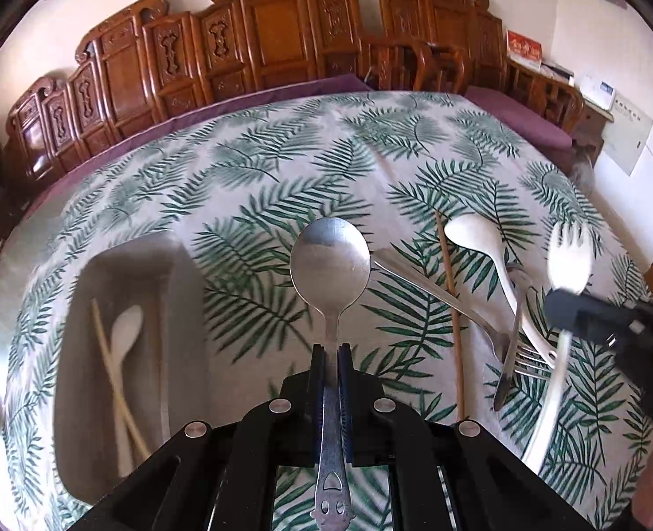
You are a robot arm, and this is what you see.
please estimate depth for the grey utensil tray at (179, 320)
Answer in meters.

0.154 meters, roughly.

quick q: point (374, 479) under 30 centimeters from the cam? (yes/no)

Yes.

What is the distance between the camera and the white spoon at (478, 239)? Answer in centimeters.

Looks like 20.4 centimeters.

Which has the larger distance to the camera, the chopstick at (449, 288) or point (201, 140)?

The farther one is point (201, 140).

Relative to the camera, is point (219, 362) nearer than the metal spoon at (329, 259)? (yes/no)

No.

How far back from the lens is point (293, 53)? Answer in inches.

Around 34.1 inches.

